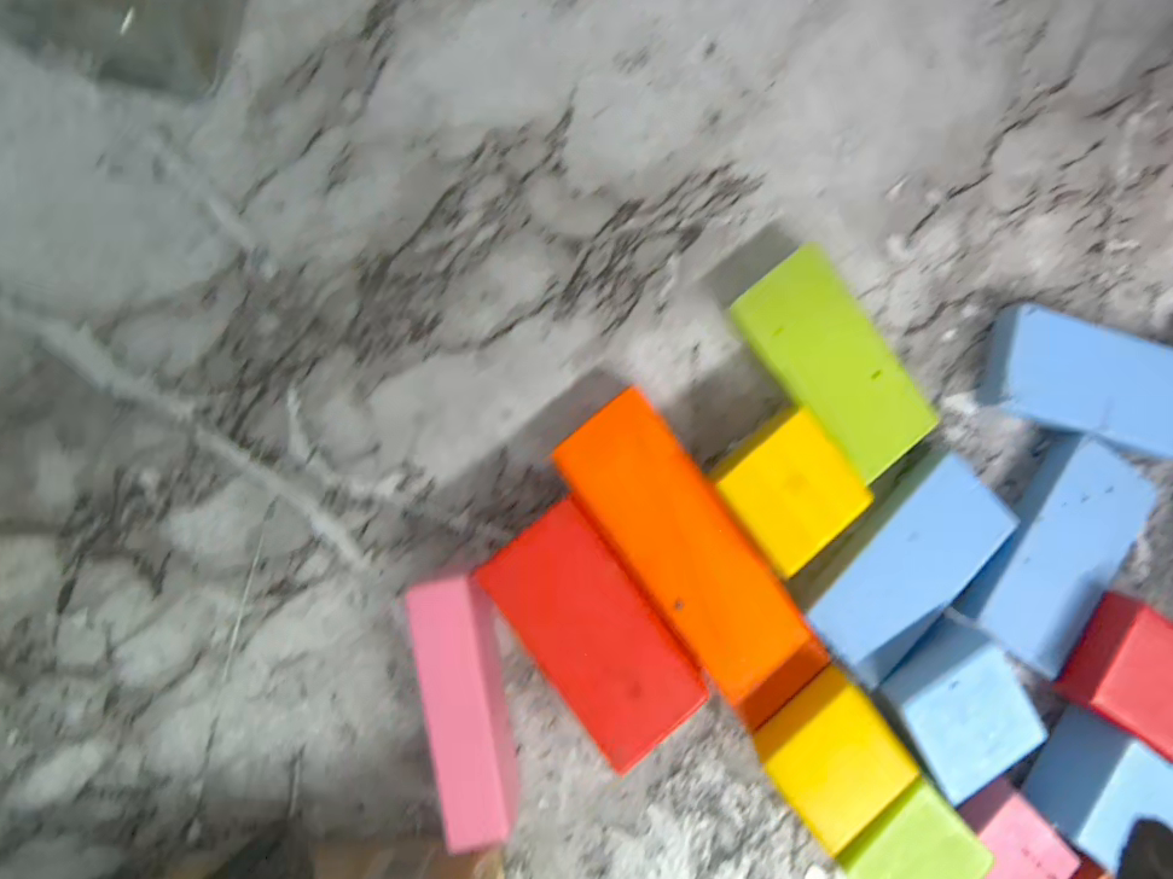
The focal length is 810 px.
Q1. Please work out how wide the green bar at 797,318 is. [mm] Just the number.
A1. 28

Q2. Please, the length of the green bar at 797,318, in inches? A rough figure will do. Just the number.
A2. 2

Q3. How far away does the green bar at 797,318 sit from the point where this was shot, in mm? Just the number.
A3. 215

